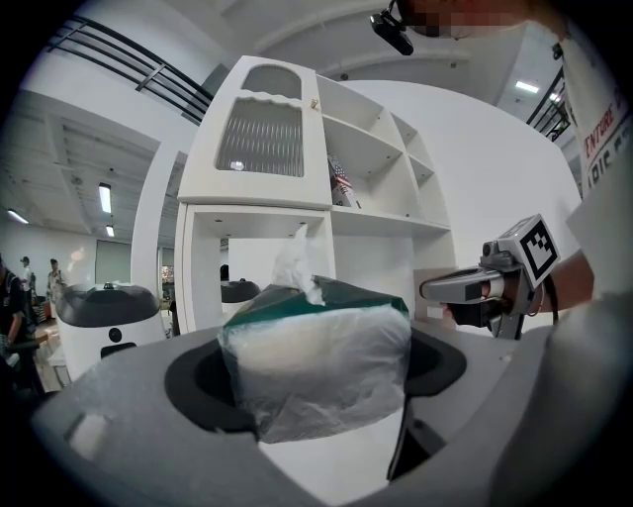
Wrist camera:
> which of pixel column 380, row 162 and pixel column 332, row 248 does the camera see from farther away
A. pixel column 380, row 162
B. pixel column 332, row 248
A
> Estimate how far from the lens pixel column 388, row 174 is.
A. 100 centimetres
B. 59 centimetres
B
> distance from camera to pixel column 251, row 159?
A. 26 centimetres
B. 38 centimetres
A
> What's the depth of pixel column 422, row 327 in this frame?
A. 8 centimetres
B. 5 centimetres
A
